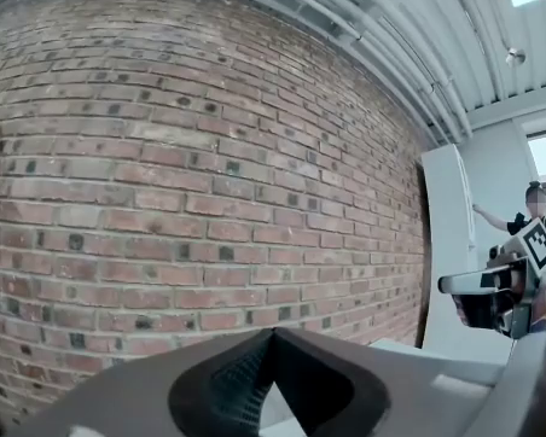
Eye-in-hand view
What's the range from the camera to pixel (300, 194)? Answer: 59 cm
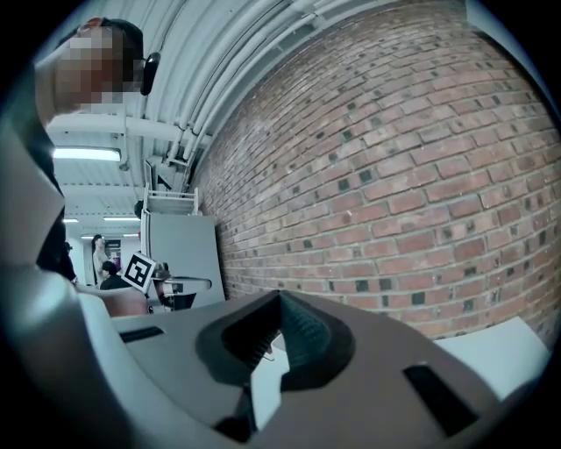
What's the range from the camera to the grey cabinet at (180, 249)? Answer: 79 cm
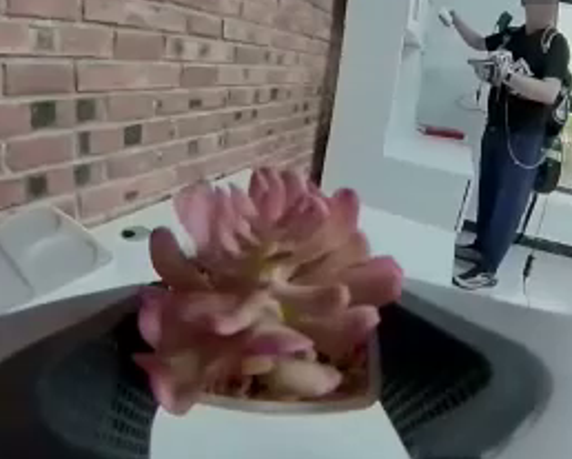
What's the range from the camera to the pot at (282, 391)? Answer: 8 cm
